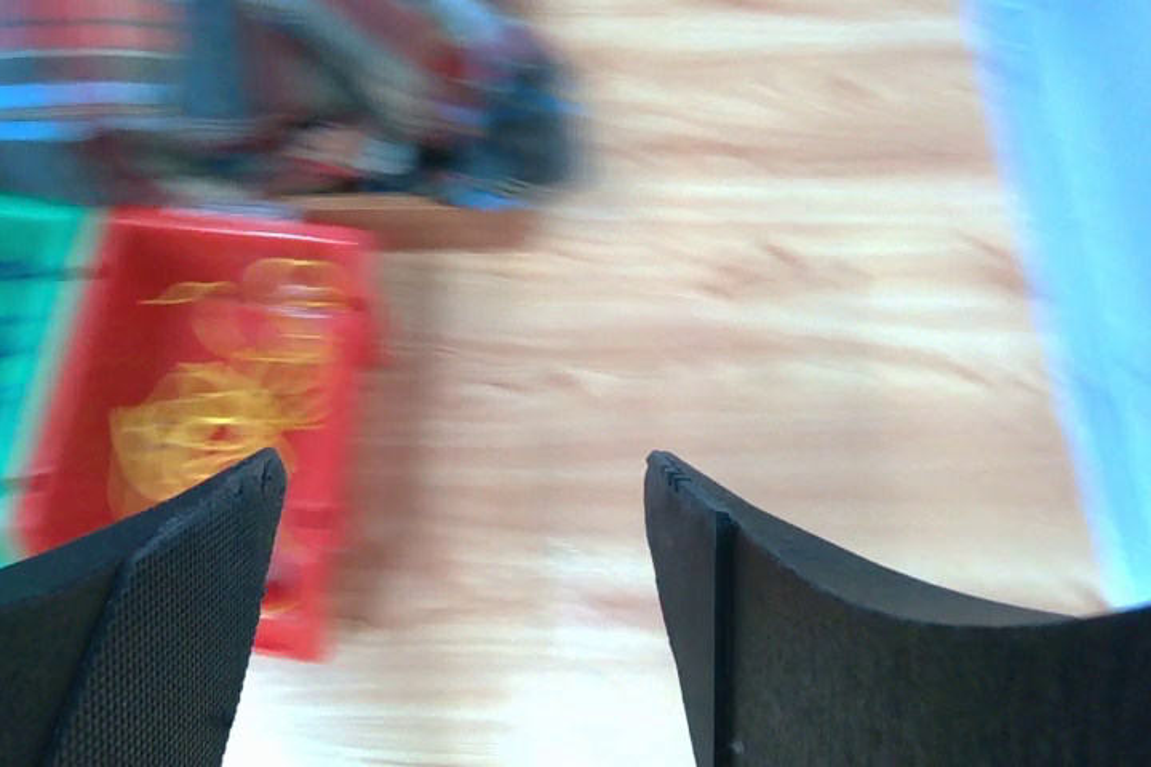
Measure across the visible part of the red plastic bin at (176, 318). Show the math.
Physical size: about 12.1 cm
Opposite edges: (55, 393), (348, 449)
Apparent size = sqrt((348 - 55)^2 + (449 - 393)^2) = 298 px
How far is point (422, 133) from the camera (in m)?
0.293
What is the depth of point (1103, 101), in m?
0.412
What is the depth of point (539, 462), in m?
0.345
